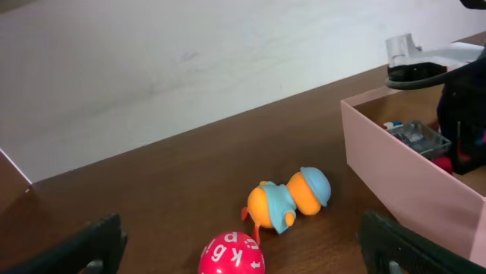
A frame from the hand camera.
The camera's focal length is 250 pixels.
How far is the duck seen at (288, 201) from where the fingertips are?
Answer: 8.1 inches
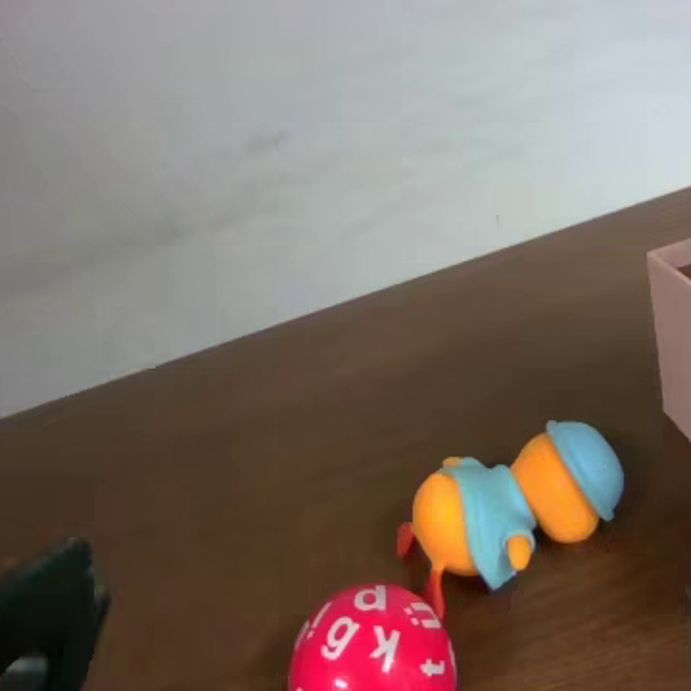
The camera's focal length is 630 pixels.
How far is the red ball seen at (373, 643) from where the fingertips are?
Answer: 5.4 inches
